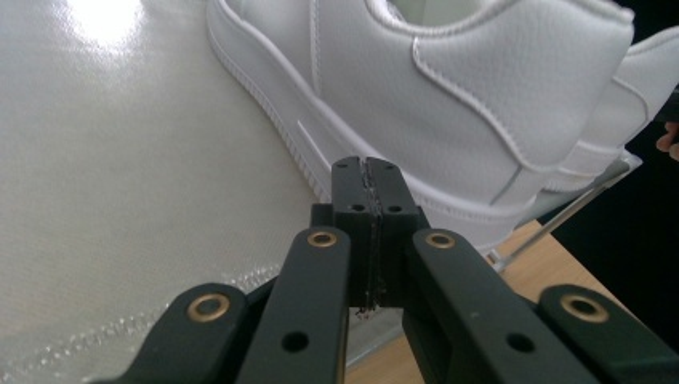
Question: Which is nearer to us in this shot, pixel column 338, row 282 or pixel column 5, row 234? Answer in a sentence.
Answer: For pixel column 338, row 282 versus pixel column 5, row 234, closer to the camera is pixel column 338, row 282.

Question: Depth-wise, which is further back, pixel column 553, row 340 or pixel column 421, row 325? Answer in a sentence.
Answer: Given pixel column 553, row 340 and pixel column 421, row 325, the farther one from the lens is pixel column 421, row 325.

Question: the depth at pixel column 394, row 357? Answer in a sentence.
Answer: In camera coordinates, pixel column 394, row 357 has a depth of 32.4 centimetres.

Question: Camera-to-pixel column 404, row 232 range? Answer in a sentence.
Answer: Relative to the camera, pixel column 404, row 232 sits at a depth of 8.6 centimetres.

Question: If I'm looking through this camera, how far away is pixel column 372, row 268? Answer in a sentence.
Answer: Pixel column 372, row 268 appears at a camera distance of 8.9 centimetres.

